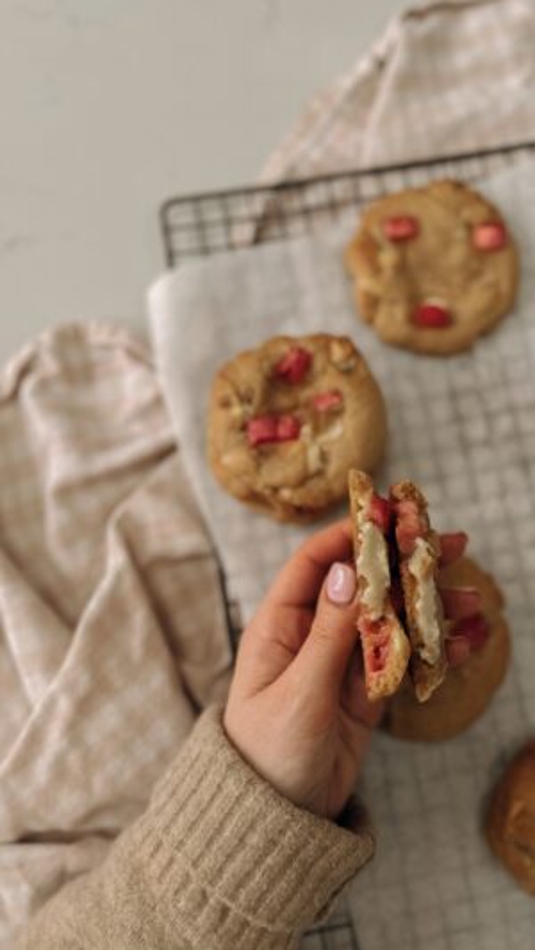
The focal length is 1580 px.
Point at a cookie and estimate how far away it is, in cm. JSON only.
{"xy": [377, 590], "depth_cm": 62.7}
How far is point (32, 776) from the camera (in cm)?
79.9
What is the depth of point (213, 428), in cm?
80.5
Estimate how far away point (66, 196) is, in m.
0.906
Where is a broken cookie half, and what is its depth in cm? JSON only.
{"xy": [396, 589], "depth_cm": 64.0}
